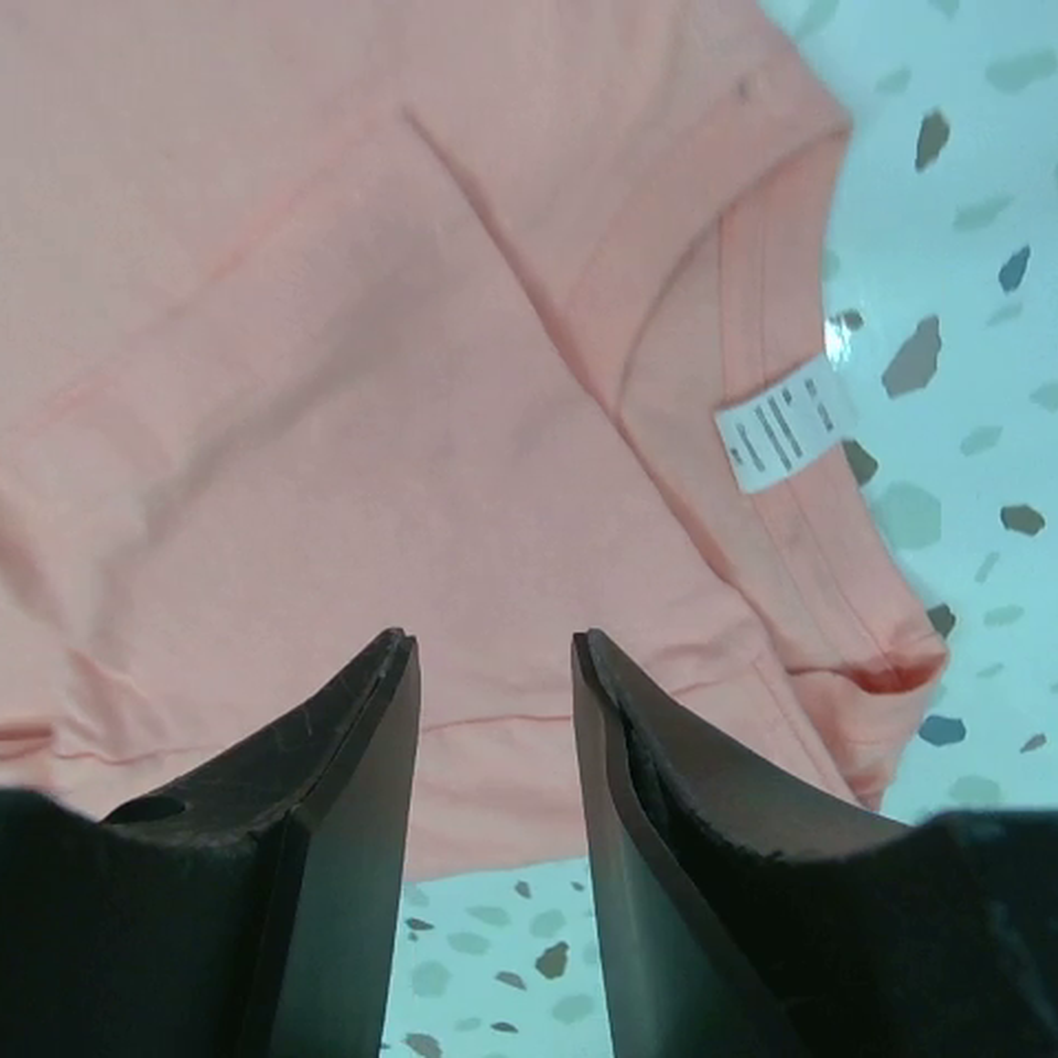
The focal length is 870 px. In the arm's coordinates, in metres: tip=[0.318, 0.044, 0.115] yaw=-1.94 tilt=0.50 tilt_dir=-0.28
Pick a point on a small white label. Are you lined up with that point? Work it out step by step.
Small white label: at (779, 430)
Going straight down, the gripper lands at: (515, 467)
Offset right in the image ≈ 0.074 m
Offset up in the image ≈ 0.011 m
Image right, in the arm's axes = (cos(yaw), sin(yaw)) = (cos(-1.94), sin(-1.94)) = (-0.361, -0.933)
Image up, in the arm's axes = (-sin(yaw), cos(yaw)) = (0.933, -0.361)
Move = offset right × image right + offset up × image up = 0.074 × (-0.361, -0.933) + 0.011 × (0.933, -0.361) = (-0.016, -0.073) m
New position = tip + move = (0.318, 0.044) + (-0.016, -0.073) = (0.302, -0.029) m
Distance to move = √((-0.016)² + (-0.073)²) = 0.075 m
Lined up (within 0.02 m)? 0.075 ≥ 0.02, so no
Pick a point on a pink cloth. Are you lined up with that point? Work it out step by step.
Pink cloth: at (435, 270)
Going straight down, the gripper lands at: (515, 467)
Offset right in the image ≈ -0.021 m
Offset up in the image ≈ 0.054 m
Image right, in the arm's axes = (cos(yaw), sin(yaw)) = (cos(-1.94), sin(-1.94)) = (-0.361, -0.933)
Image up, in the arm's axes = (-sin(yaw), cos(yaw)) = (0.933, -0.361)
Move = offset right × image right + offset up × image up = -0.021 × (-0.361, -0.933) + 0.054 × (0.933, -0.361) = (0.058, 0.000) m
New position = tip + move = (0.318, 0.044) + (0.058, 0.000) = (0.376, 0.044) m
Distance to move = √(0.058² + 0.000²) = 0.058 m
Lined up (within 0.02 m)? 0.058 ≥ 0.02, so no
